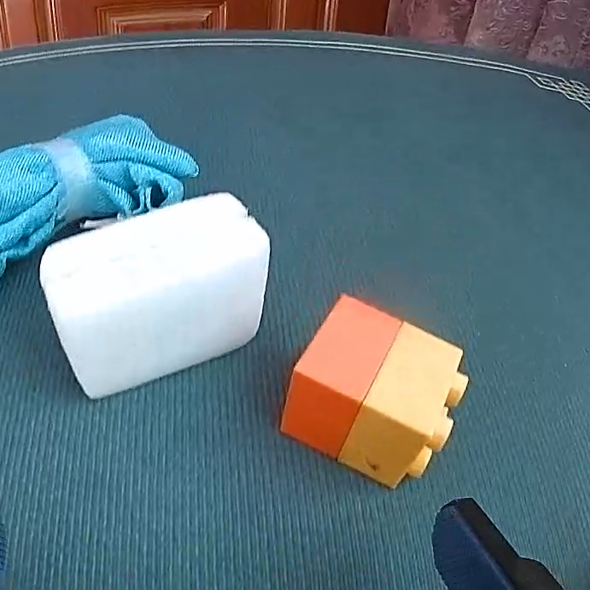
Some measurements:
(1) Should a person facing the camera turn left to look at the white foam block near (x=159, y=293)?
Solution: no
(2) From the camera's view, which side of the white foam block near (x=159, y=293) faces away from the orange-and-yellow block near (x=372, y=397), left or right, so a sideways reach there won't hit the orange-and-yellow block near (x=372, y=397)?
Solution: left
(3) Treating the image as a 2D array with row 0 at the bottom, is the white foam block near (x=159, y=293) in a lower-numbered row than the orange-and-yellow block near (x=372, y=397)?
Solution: no
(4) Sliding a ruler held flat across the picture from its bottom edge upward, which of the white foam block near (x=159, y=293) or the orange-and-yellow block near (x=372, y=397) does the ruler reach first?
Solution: the orange-and-yellow block
